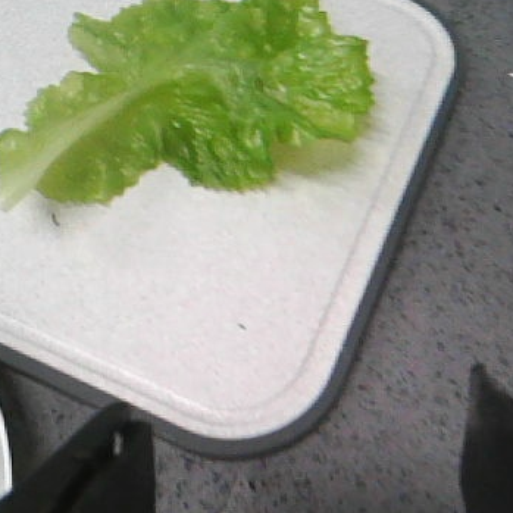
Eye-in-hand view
(1) Are you pointing at the lettuce near x=193, y=93 closely enough that the miss is under 2 centimetres? (yes/no)
Solution: No.
(2) Teleop check — nudging the hand 10 centimetres forward, would it still be short of the lettuce near x=193, y=93? (yes/no)
Solution: Yes.
